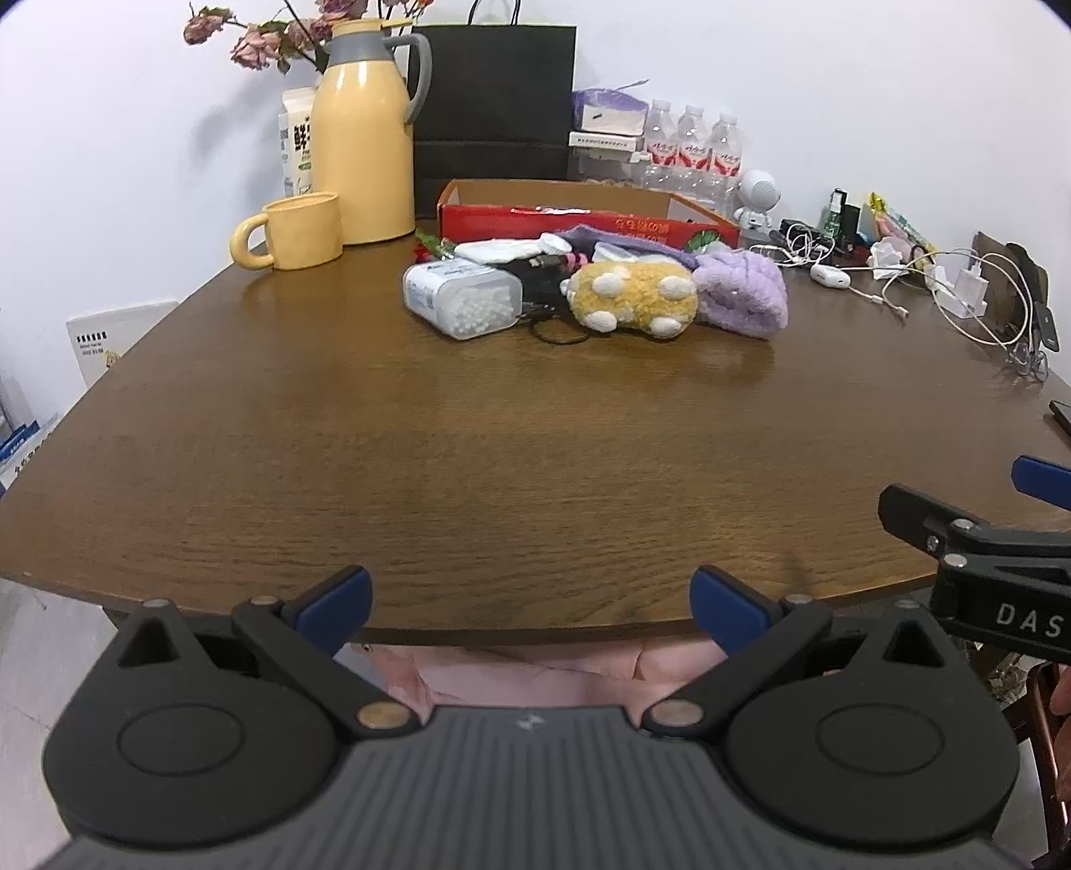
To get to the yellow plush toy, must the yellow mug move right or left in the picture?
[A] right
[B] left
Answer: [A]
Toward which side of the frame must the yellow jug be moved to get to the yellow plush toy? Pick left or right.
[A] left
[B] right
Answer: [B]
Say whether the yellow plush toy appears up or down from the yellow jug in the image.
[A] up
[B] down
Answer: [B]
